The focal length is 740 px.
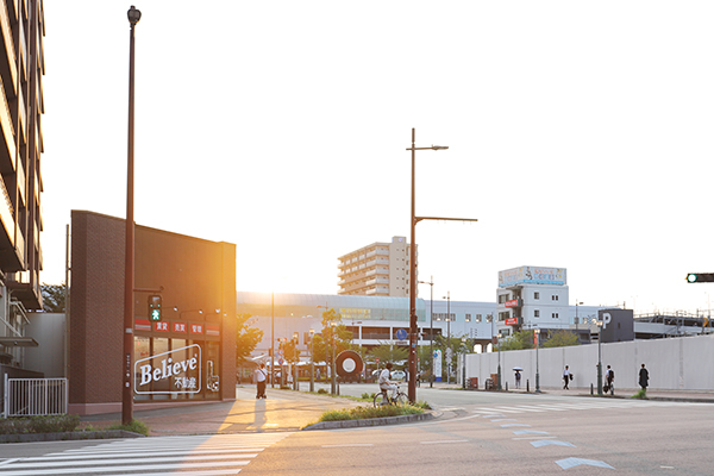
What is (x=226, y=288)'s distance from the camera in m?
33.7

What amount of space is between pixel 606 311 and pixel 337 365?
4365 centimetres

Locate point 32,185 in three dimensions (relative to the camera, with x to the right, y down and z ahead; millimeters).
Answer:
(-15559, -2541, 35500)

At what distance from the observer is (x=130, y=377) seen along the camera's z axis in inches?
721

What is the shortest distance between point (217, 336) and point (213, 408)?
5.23m

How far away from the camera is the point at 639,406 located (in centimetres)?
2764

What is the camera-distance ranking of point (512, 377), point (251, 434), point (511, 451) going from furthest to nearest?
point (512, 377)
point (251, 434)
point (511, 451)

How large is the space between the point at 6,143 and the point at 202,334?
11.4m

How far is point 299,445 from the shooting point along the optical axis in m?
14.1

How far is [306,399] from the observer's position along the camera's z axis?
36812 millimetres

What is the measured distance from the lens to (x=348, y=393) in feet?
161

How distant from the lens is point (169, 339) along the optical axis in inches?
1171

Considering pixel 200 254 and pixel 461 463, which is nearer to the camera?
pixel 461 463

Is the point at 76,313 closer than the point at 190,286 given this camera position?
Yes

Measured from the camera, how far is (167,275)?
29.8 m

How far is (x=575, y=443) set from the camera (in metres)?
13.9

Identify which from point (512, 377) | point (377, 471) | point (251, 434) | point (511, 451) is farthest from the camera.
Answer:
point (512, 377)

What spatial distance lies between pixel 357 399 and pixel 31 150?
64.4 ft

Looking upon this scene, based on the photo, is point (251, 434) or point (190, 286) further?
point (190, 286)

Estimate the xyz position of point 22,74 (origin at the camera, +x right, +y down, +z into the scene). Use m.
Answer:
(-14.11, -6.89, 31.17)

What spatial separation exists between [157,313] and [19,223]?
1479cm

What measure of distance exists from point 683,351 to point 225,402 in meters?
27.4

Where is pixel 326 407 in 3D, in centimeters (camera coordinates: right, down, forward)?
(-116, 651, 2839)
